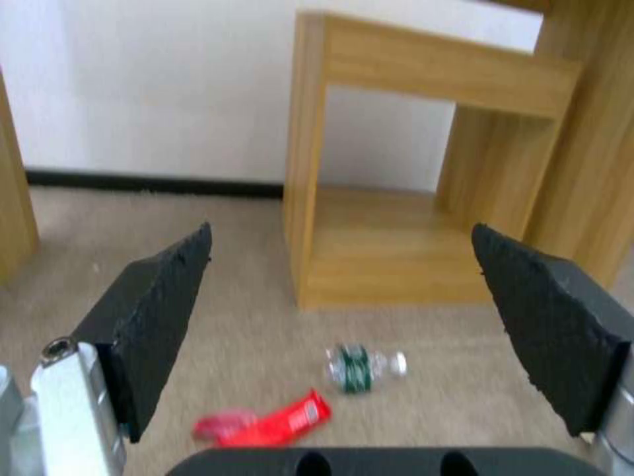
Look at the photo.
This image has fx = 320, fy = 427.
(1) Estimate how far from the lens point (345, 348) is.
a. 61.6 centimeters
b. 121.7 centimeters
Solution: a.
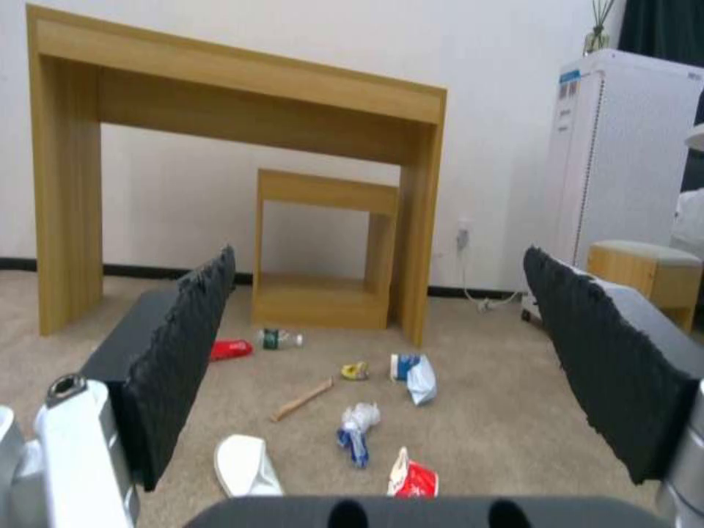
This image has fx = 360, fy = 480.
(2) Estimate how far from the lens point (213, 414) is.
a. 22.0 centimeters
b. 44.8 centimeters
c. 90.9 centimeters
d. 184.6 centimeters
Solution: c.
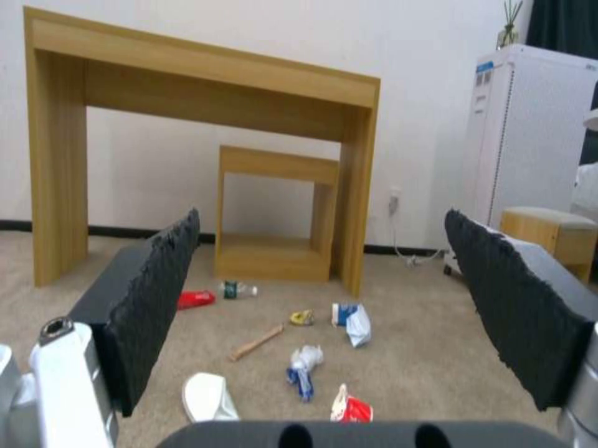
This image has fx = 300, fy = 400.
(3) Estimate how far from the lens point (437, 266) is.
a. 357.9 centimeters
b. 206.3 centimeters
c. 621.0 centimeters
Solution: b.
